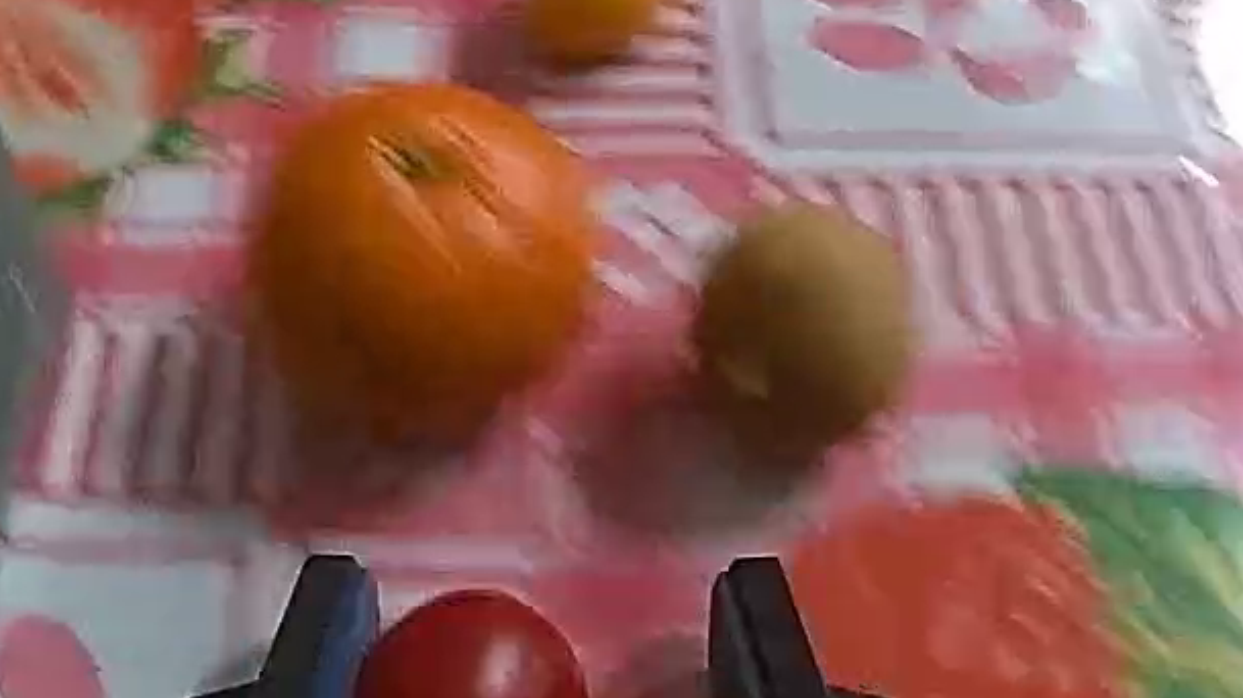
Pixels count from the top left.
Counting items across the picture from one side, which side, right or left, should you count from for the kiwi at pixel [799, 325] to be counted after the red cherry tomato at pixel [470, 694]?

Left

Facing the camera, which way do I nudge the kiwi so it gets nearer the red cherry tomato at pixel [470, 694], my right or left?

Right

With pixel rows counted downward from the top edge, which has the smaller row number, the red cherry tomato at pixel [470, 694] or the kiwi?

The kiwi

